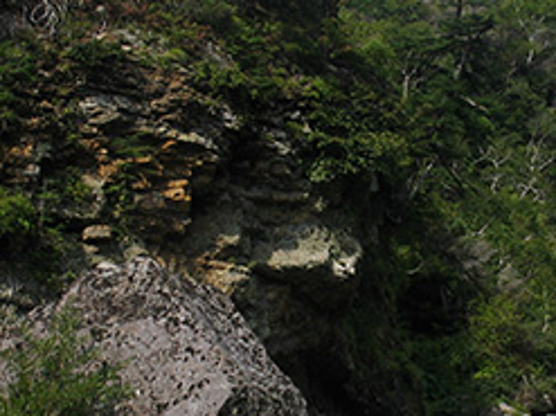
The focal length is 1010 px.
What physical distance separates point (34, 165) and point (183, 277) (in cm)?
844

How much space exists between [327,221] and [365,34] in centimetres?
1918

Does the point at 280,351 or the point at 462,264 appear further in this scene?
the point at 462,264

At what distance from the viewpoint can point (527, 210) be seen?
40408 mm

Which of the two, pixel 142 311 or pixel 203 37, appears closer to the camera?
pixel 142 311

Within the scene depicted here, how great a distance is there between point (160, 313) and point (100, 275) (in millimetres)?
1287

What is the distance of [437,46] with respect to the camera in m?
41.1

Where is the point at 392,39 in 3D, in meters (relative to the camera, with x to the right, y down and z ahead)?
(4.78, -6.99, 42.24)

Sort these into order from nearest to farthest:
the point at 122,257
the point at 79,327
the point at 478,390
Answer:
the point at 79,327, the point at 122,257, the point at 478,390

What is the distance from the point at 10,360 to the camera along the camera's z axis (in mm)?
11476

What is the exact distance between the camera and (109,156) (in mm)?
21575

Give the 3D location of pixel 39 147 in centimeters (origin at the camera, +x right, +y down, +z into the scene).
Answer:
(-497, -126, 2127)

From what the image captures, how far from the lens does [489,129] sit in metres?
43.2

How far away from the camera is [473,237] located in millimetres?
34795

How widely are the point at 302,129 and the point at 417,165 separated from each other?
9192 millimetres

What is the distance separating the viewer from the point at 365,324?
27263 millimetres

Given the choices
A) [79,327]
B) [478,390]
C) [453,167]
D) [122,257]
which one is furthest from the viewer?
[453,167]

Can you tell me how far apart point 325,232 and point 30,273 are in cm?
727

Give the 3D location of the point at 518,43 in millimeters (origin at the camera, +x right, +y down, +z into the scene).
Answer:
(11555, -7854, 48620)

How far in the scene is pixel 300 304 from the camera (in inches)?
954

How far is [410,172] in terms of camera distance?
31.4 meters

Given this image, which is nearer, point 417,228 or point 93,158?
point 93,158

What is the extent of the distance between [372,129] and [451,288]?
9.31m
